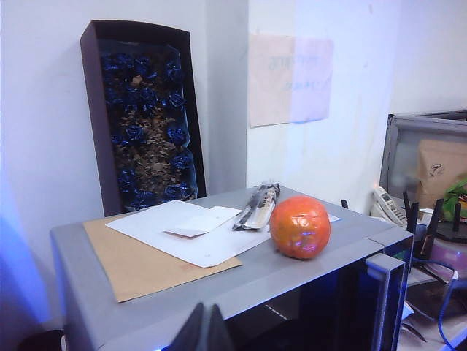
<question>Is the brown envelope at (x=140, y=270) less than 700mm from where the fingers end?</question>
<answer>Yes.</answer>
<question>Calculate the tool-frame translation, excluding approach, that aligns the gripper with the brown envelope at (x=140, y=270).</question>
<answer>106mm left; 199mm down.</answer>
